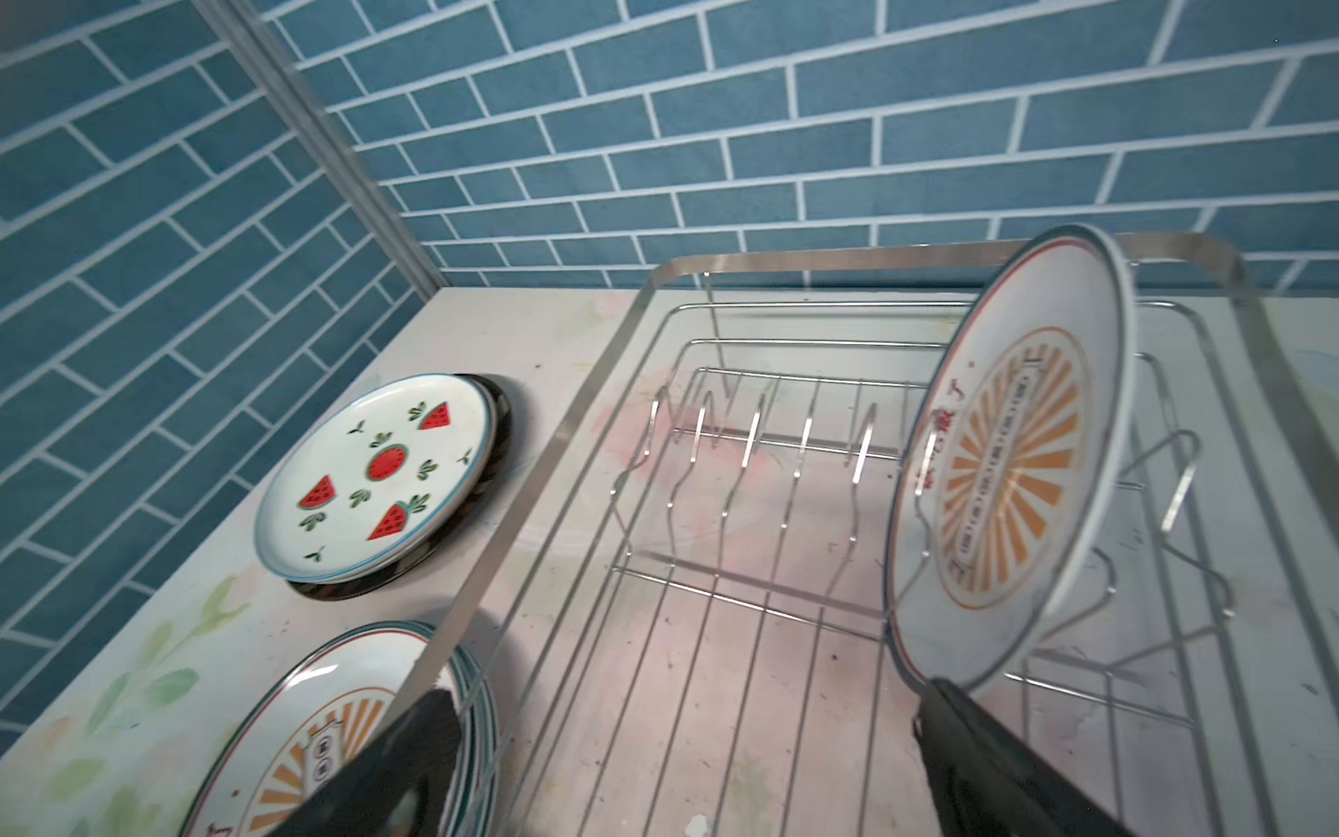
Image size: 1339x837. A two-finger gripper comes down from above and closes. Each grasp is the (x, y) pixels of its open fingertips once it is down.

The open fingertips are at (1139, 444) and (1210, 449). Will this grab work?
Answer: Yes

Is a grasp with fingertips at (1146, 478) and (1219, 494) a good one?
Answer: Yes

